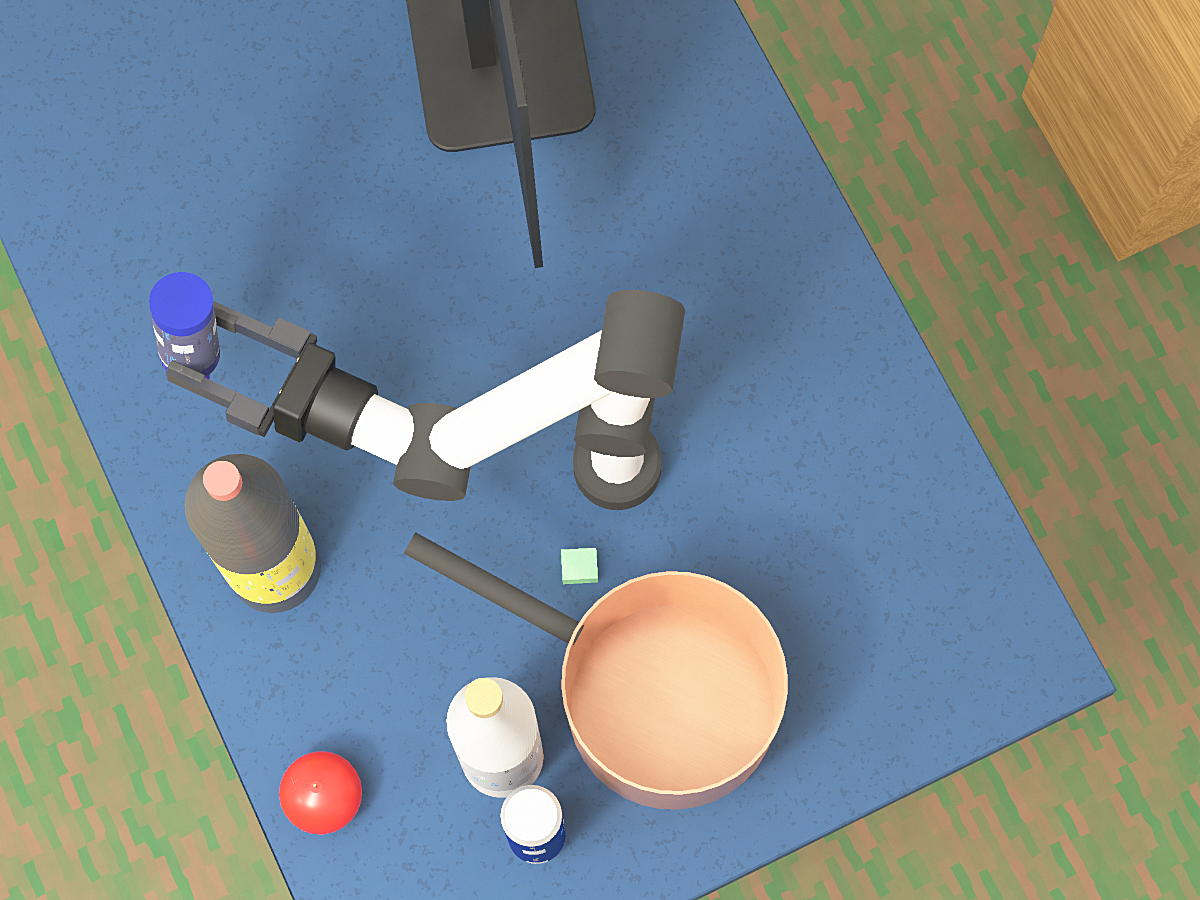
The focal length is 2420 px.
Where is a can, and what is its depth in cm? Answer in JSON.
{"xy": [533, 824], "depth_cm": 208.8}
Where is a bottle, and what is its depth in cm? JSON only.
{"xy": [495, 736], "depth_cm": 201.7}
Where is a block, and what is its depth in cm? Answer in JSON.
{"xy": [579, 566], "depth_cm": 227.2}
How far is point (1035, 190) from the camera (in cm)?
340.0
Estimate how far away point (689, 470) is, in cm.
231.5
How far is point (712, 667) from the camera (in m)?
2.257
